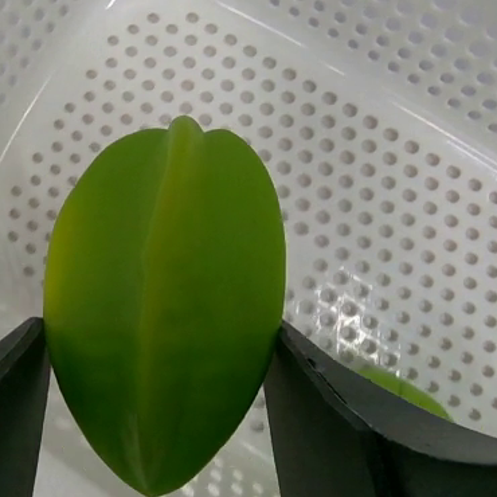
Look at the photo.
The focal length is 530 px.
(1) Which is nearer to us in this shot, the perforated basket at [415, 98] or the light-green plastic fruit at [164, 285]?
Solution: light-green plastic fruit
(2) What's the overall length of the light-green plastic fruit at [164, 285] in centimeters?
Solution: 8.8
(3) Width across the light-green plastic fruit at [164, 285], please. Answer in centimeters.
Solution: 5.9
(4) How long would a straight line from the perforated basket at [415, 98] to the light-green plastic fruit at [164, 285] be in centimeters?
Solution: 20.3
